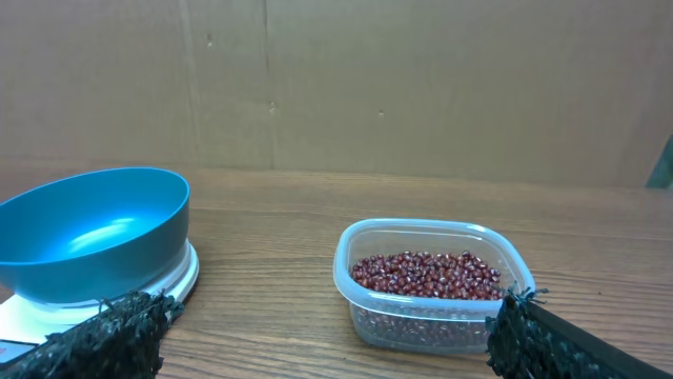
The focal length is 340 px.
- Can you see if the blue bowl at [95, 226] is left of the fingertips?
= yes
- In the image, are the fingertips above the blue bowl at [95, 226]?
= no
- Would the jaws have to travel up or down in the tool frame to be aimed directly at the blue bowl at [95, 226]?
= down
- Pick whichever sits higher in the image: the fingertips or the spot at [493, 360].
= the fingertips
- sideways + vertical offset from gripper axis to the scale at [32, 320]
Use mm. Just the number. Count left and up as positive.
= (+262, -155)
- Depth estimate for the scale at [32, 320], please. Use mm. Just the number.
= 293
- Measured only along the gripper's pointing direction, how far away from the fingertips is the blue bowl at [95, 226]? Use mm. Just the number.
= 248
